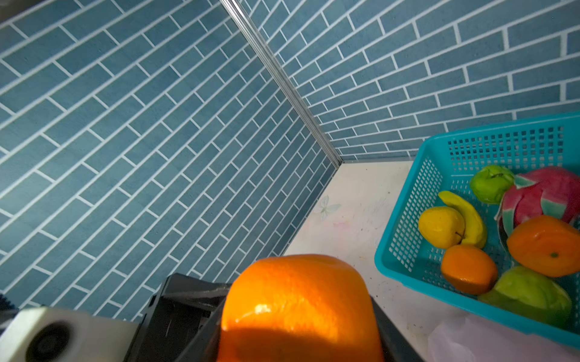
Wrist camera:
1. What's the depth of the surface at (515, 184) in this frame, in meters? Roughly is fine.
0.33
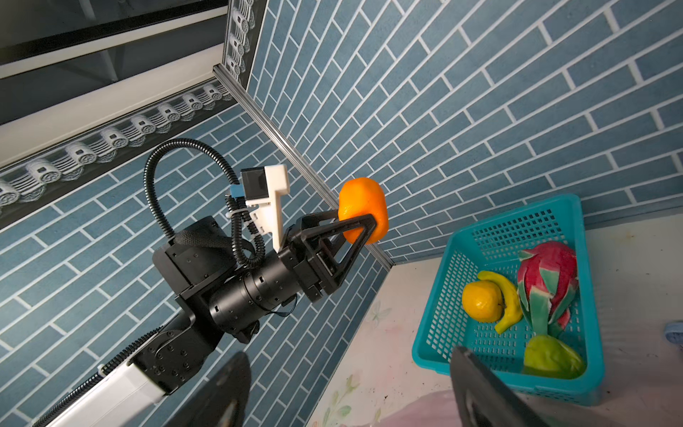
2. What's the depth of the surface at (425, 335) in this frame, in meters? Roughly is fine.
0.47
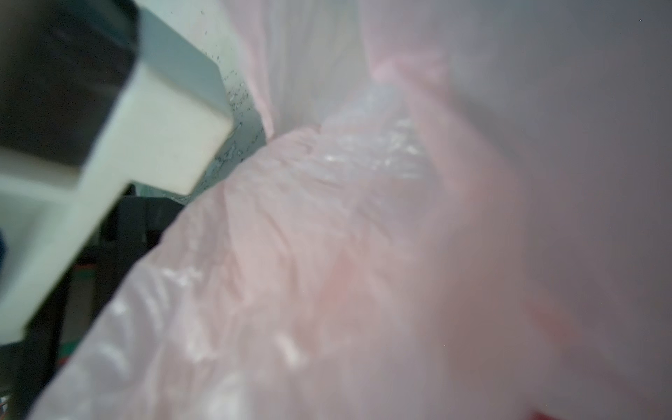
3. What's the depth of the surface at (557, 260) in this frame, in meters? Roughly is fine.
0.11
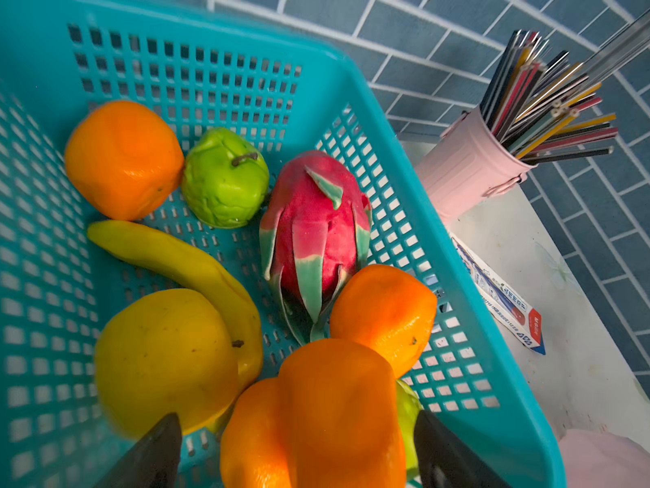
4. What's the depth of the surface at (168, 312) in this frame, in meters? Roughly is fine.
0.13
